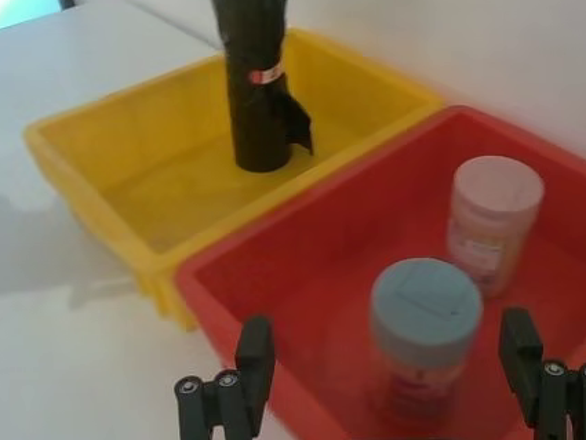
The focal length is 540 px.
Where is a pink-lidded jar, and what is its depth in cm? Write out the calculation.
Position in the image: (498, 191)
Opposite edges: (451, 211), (526, 236)
Apparent span = √((526 − 451)² + (236 − 211)²) = 79 px
Physical span ≈ 4.4 cm
Depth = focal length × physical span / apparent span = 540 × 4.4 / 79 = 30.1 cm
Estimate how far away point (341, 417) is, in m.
0.290
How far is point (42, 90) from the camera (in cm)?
51.6
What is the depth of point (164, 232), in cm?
38.4
